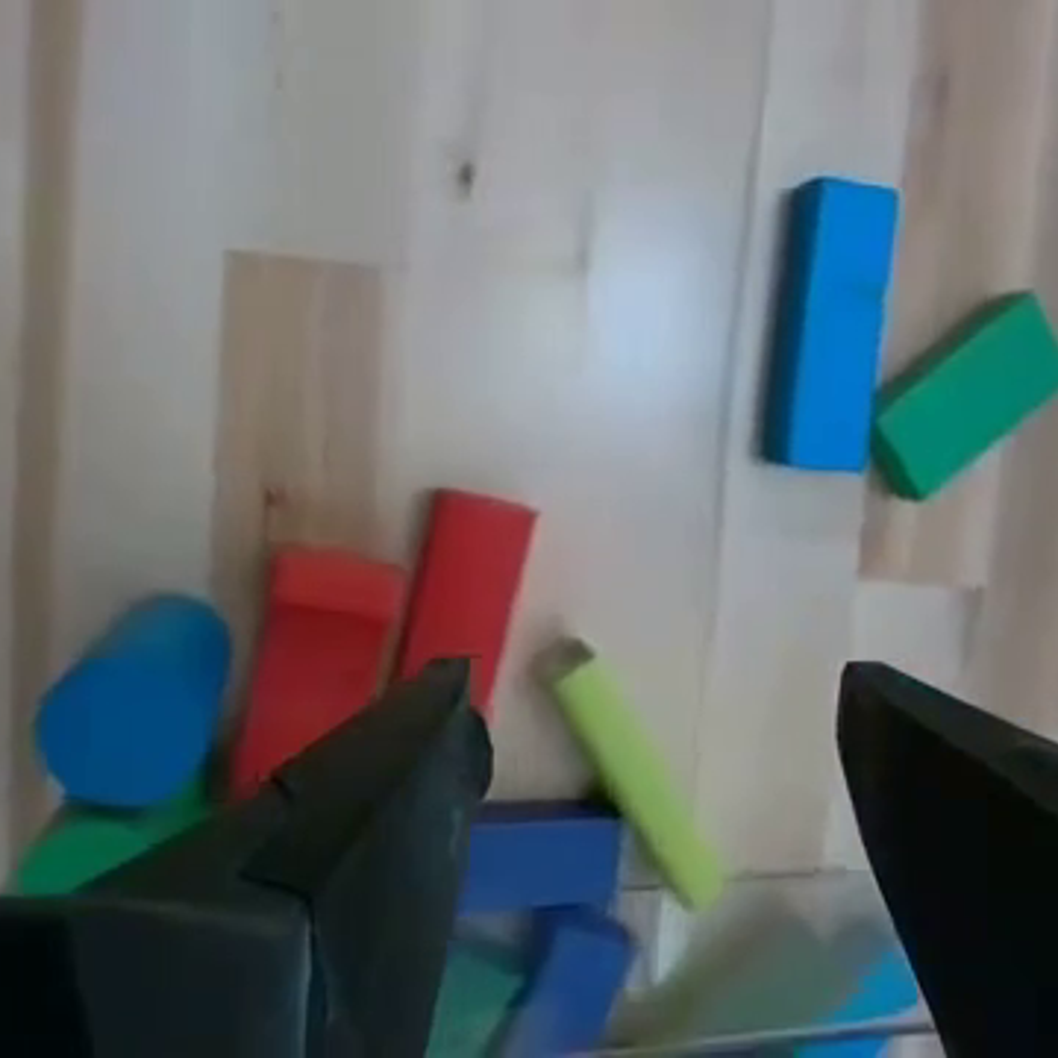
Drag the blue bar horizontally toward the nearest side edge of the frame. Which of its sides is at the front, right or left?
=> right
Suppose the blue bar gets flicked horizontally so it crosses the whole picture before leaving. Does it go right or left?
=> left
